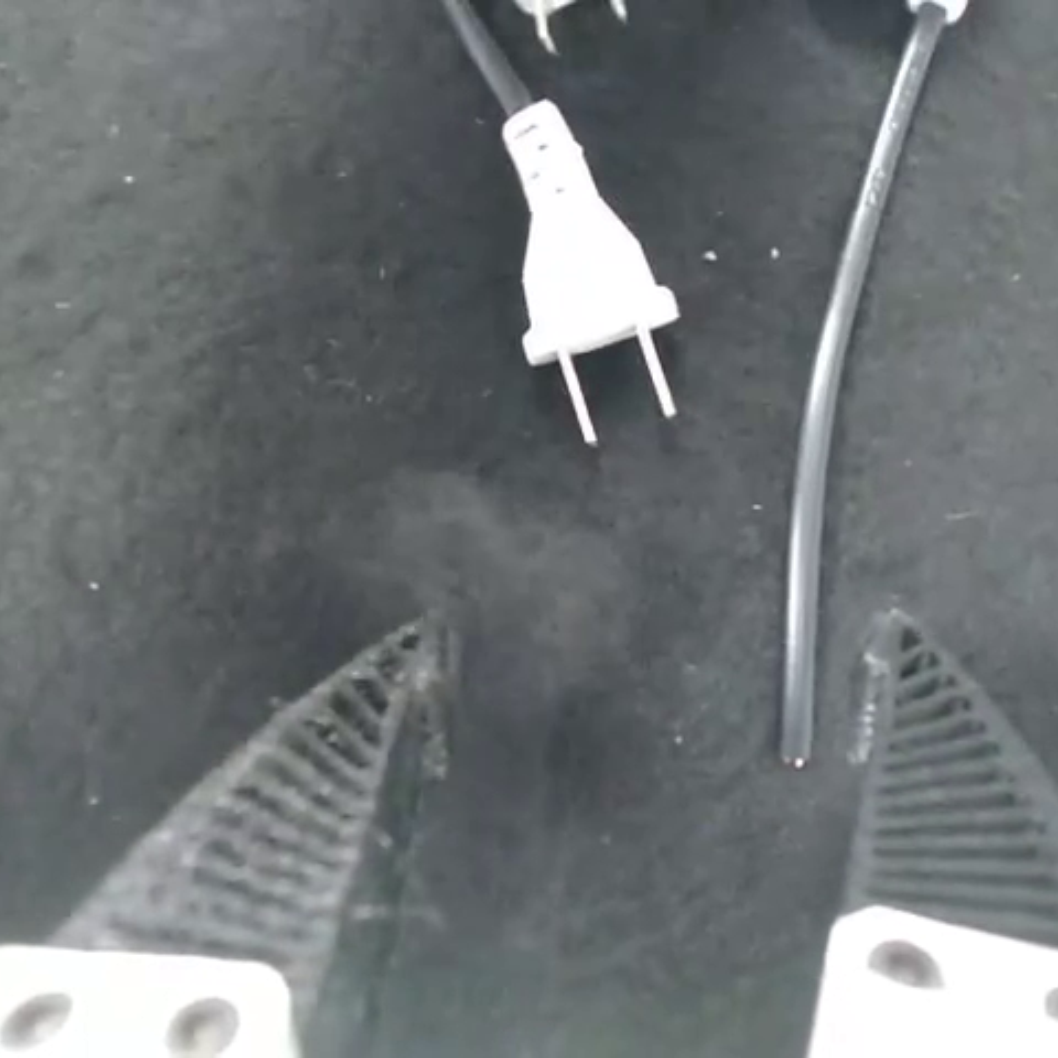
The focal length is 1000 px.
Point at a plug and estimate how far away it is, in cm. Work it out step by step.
Pixel: (596, 296)
Endpoints: (528, 306), (636, 238)
Size in pixels = sqrt((636 - 528)^2 + (306 - 238)^2) = 128 px
Physical size ≈ 1.9 cm
Depth = focal length * physical size / size in pixels = 1000 * 1.9 / 128 = 14.8 cm
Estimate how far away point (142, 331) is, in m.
0.161
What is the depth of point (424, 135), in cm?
16.7
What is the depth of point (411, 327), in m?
0.162
